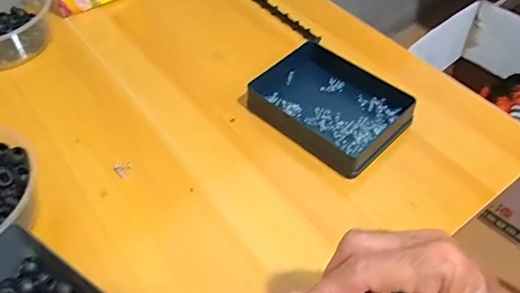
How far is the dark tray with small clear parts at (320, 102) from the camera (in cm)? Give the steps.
Opposite edges: (274, 64), (389, 144)
Real span ≈ 14.8 cm
Apparent span = √((389 − 274)² + (144 − 64)²) = 140 px
Focal length ≈ 470 px
Distance = focal length × real span ÷ apparent span = 470 × 14.8 ÷ 140 = 49.7 cm
